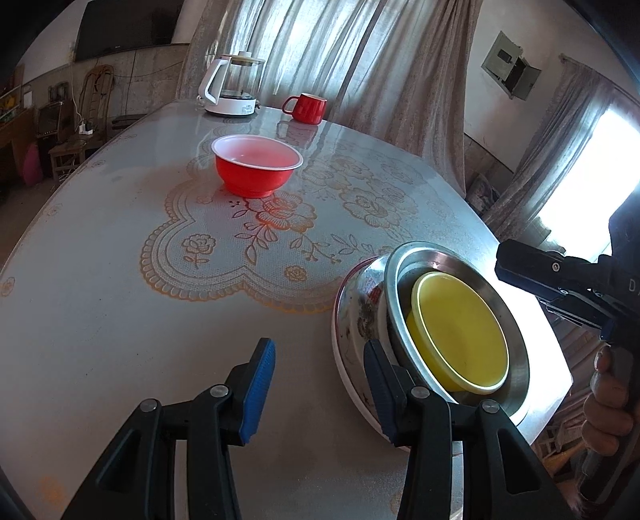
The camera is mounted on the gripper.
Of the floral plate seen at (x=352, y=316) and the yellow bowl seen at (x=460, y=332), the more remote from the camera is the yellow bowl.
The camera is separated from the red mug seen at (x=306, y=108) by 57.3cm.
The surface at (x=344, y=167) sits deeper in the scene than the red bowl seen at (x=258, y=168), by 22.3cm.
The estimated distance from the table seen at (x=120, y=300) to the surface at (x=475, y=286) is 32.6cm.
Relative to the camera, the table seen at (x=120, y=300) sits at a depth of 14.7cm.
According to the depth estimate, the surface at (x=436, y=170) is 168.4cm from the camera.
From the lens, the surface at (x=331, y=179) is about 39.2cm away.
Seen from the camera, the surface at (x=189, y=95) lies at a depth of 121.2cm.
